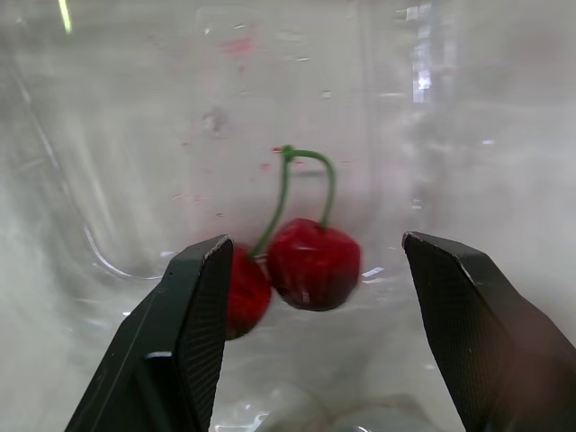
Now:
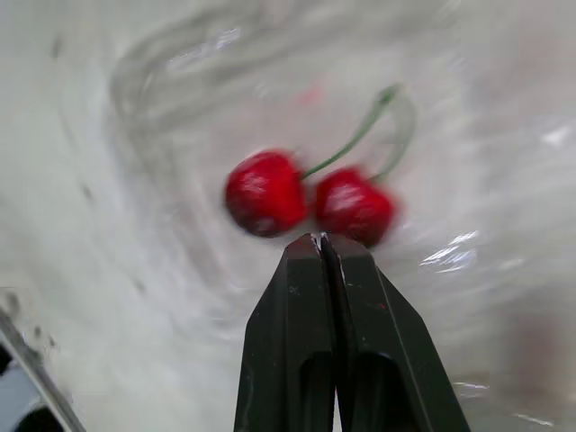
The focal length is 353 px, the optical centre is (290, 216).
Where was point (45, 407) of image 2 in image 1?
out of view
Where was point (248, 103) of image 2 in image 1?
[147, 58]
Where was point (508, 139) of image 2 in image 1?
[431, 174]
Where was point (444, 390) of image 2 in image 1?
on the gripper
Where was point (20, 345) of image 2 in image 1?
out of view
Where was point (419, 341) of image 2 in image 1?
on the gripper
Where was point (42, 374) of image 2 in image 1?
out of view
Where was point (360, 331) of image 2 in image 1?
on the gripper
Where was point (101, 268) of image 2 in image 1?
out of view
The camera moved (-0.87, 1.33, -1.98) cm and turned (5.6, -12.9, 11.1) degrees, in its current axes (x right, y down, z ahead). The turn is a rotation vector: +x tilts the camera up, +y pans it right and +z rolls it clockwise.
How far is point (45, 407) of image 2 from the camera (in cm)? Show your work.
Same point in image 1: out of view, so can't triangulate
Depth: about 17.7 cm
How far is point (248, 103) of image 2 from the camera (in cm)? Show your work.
Same point in image 1: (147, 58)
Lens distortion: small
Without the rotation = (147, 58) rotated by (-5.6, 12.9, -11.1) degrees = (215, 127)
Disparity in x = 215 - 248 = -33 px
Pixels from centre = 215 - 290 = -75 px
Depth = (focal length * move right - pixels from centre * move ahead) / disparity = (353 * (-0.87) - (-75) * (-1.98)) / (-33) = (-307.11 - 148.5) / (-33) = -455.61 / (-33) = 13.8 cm
